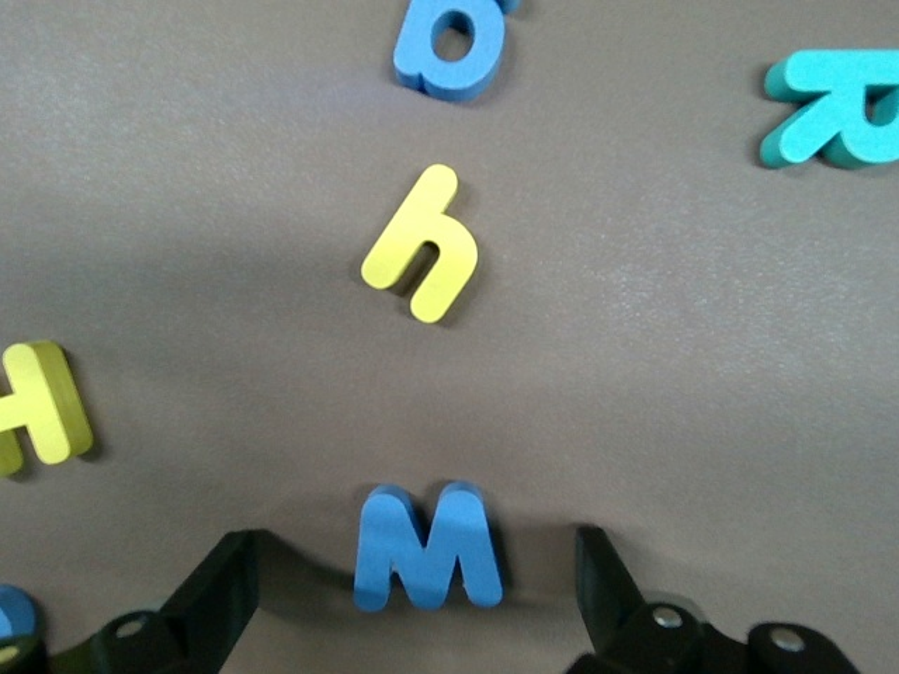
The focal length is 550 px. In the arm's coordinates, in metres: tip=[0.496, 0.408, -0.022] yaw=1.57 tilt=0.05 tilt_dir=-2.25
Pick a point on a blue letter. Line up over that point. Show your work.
Blue letter: at (391, 541)
Where the gripper would land: (416, 537)
Gap right in the image ≈ -0.004 m
Gap up in the image ≈ 0.011 m
Image right, in the arm's axes = (cos(yaw), sin(yaw)) = (cos(1.57), sin(1.57)) = (0.001, 1.000)
Image up, in the arm's axes = (-sin(yaw), cos(yaw)) = (-1.000, 0.001)
Move = gap right × image right + gap up × image up = -0.004 × (0.001, 1.000) + 0.011 × (-1.000, 0.001) = (-0.011, -0.004) m
New position = tip + move = (0.496, 0.408) + (-0.011, -0.004) = (0.485, 0.404) m
Distance to move = √((-0.011)² + (-0.004)²) = 0.012 m
Lined up before moving (within 0.02 m)? 0.012 < 0.02, so yes
